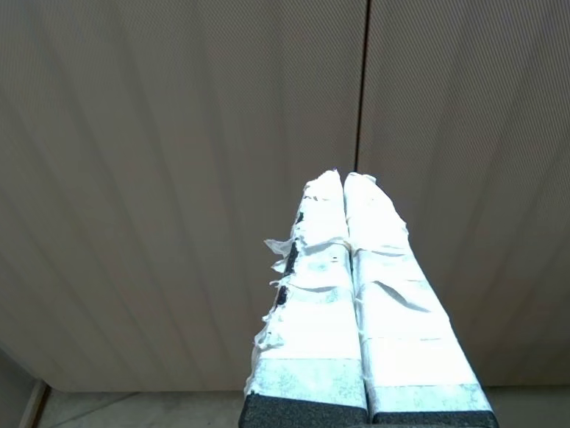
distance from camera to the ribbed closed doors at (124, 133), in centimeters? 31.1 centimeters
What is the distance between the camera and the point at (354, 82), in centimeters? 28.5 centimeters
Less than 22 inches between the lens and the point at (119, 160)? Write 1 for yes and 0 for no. 1
